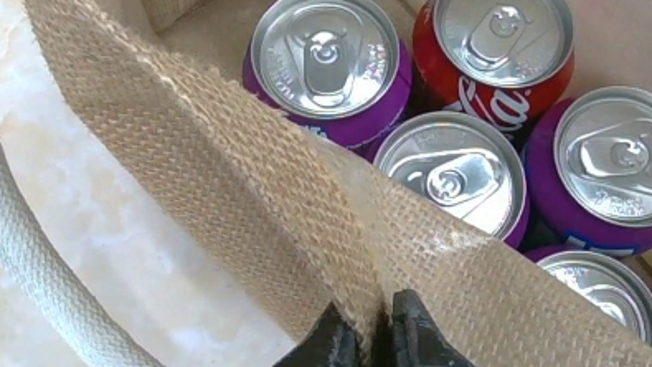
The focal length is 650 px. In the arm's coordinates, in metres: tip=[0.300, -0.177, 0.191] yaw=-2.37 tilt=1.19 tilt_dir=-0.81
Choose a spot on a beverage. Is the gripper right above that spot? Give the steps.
Beverage: at (453, 157)
Going straight down, the gripper lands at: (379, 307)
Error right in the picture ≈ 0.027 m
Error up in the picture ≈ 0.065 m
Picture right, in the arm's axes = (cos(yaw), sin(yaw)) = (cos(-2.37), sin(-2.37)) = (-0.717, -0.697)
Picture up, in the arm's axes = (-sin(yaw), cos(yaw)) = (0.697, -0.717)
Move = error right * picture right + error up * picture up = 0.027 * (-0.717, -0.697) + 0.065 * (0.697, -0.717) = (0.026, -0.065) m
Target = tip + move = (0.300, -0.177) + (0.026, -0.065) = (0.326, -0.242) m
Length of the move = sqrt(0.026^2 + (-0.065)^2) = 0.070 m
Lined up (within 0.02 m)? 0.070 >= 0.02, so no
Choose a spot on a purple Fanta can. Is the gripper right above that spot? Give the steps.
Purple Fanta can: at (609, 156)
Going straight down, the gripper lands at: (379, 307)
Error right in the picture ≈ 0.083 m
Error up in the picture ≈ 0.067 m
Picture right, in the arm's axes = (cos(yaw), sin(yaw)) = (cos(-2.37), sin(-2.37)) = (-0.717, -0.697)
Picture up, in the arm's axes = (-sin(yaw), cos(yaw)) = (0.697, -0.717)
Move = error right * picture right + error up * picture up = 0.083 * (-0.717, -0.697) + 0.067 * (0.697, -0.717) = (-0.013, -0.106) m
Target = tip + move = (0.300, -0.177) + (-0.013, -0.106) = (0.287, -0.283) m
Length of the move = sqrt((-0.013)^2 + (-0.106)^2) = 0.107 m
Lined up (within 0.02 m)? 0.107 >= 0.02, so no
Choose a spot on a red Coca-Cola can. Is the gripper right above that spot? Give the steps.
Red Coca-Cola can: at (492, 33)
Going straight down, the gripper lands at: (379, 307)
Error right in the picture ≈ 0.042 m
Error up in the picture ≈ 0.114 m
Picture right, in the arm's axes = (cos(yaw), sin(yaw)) = (cos(-2.37), sin(-2.37)) = (-0.717, -0.697)
Picture up, in the arm's axes = (-sin(yaw), cos(yaw)) = (0.697, -0.717)
Move = error right * picture right + error up * picture up = 0.042 * (-0.717, -0.697) + 0.114 * (0.697, -0.717) = (0.049, -0.111) m
Target = tip + move = (0.300, -0.177) + (0.049, -0.111) = (0.349, -0.288) m
Length of the move = sqrt(0.049^2 + (-0.111)^2) = 0.121 m
Lined up (within 0.02 m)? 0.121 >= 0.02, so no
